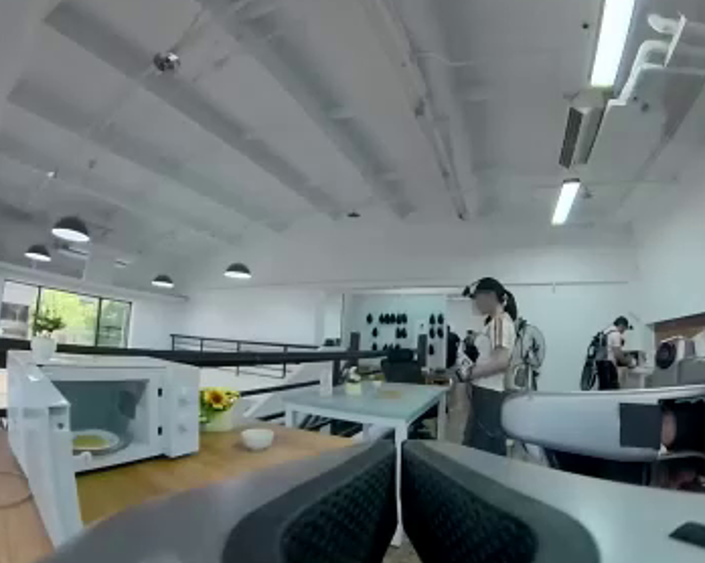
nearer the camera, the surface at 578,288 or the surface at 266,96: the surface at 266,96
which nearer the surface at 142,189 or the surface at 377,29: the surface at 377,29
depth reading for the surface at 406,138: 11.3 ft
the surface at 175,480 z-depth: 2.0 ft
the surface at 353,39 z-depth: 7.3 ft
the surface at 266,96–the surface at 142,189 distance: 9.2 ft
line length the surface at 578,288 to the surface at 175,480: 17.0 ft
